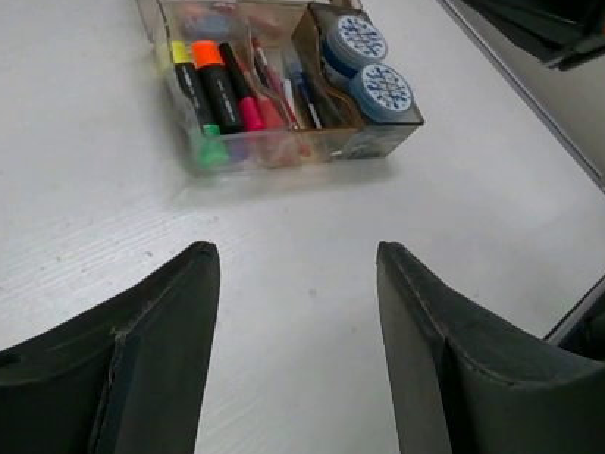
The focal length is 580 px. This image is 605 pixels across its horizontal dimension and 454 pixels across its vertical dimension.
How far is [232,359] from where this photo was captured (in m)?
0.44

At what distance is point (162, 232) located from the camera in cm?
46.7

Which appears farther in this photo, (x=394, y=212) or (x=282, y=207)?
(x=394, y=212)

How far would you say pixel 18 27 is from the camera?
50.6 centimetres

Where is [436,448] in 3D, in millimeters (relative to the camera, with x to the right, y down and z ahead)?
(18, 30, 80)

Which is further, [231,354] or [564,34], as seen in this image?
[231,354]

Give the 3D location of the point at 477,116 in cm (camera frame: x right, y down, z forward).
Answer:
(22.4, -14.1, 71.9)

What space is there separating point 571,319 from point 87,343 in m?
0.61

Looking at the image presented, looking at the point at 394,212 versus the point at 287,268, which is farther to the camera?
the point at 394,212

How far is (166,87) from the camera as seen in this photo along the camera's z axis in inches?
21.27

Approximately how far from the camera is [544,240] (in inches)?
25.72

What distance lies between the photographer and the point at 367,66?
55.3 cm

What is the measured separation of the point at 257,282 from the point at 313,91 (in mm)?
216

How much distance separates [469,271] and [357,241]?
128 millimetres

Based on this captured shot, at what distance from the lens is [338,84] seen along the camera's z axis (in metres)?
0.57

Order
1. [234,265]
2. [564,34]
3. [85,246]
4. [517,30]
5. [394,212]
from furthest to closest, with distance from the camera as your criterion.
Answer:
[394,212] → [234,265] → [85,246] → [517,30] → [564,34]

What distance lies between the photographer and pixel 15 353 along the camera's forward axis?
0.08m

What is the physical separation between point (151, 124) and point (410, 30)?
0.41 m

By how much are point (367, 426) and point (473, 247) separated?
0.23 m

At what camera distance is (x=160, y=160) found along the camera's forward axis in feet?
1.64

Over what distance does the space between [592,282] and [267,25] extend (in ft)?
1.51

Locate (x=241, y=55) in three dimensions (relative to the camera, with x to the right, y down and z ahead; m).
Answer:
(-0.062, -0.176, 0.579)

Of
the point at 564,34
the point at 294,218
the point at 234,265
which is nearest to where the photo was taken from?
the point at 564,34
